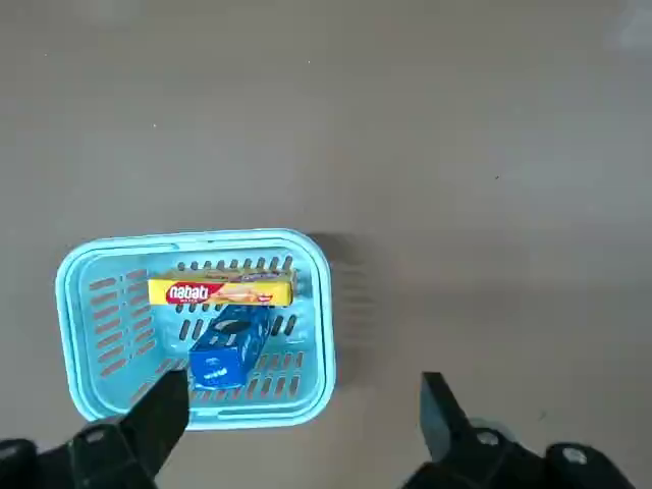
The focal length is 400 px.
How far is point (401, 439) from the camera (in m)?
0.66
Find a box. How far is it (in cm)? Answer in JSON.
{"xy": [227, 350], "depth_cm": 46.1}
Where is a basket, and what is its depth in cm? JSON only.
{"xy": [120, 341], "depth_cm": 54.8}
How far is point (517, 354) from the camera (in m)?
0.63
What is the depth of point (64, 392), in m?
0.67
